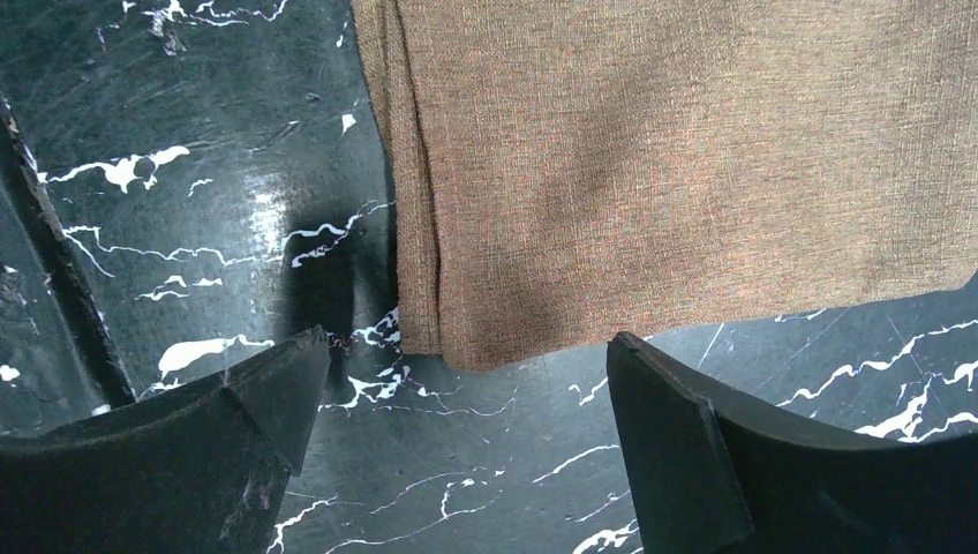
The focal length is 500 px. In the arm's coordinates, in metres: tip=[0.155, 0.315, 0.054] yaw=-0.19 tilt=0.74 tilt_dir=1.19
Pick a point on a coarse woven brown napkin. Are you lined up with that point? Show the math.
Coarse woven brown napkin: pixel (681, 162)
Going straight down, the gripper lands at: (455, 326)
Error right in the picture ≈ 0.085 m
Error up in the picture ≈ 0.055 m
Picture right, in the arm's axes = (cos(yaw), sin(yaw)) = (cos(-0.19), sin(-0.19)) = (0.982, -0.189)
Picture up, in the arm's axes = (-sin(yaw), cos(yaw)) = (0.189, 0.982)
Move = error right × picture right + error up × picture up = 0.085 × (0.982, -0.189) + 0.055 × (0.189, 0.982) = (0.094, 0.038) m
Goal = tip + move = (0.155, 0.315) + (0.094, 0.038) = (0.249, 0.353) m
Length of the move = √(0.094² + 0.038²) = 0.101 m
Lined up (within 0.02 m)? 0.101 ≥ 0.02, so no
